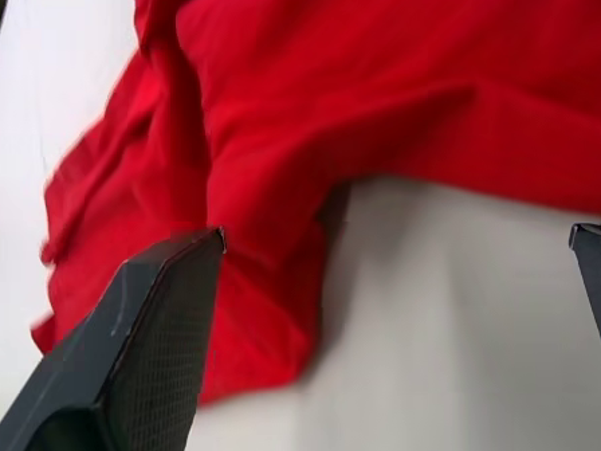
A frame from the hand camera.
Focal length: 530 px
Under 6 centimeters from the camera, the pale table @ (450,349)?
nope
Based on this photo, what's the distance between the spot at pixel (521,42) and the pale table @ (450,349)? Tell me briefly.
From the spot at pixel (521,42) to the pale table @ (450,349) it is 7.1 centimeters.
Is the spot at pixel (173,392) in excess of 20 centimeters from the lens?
nope
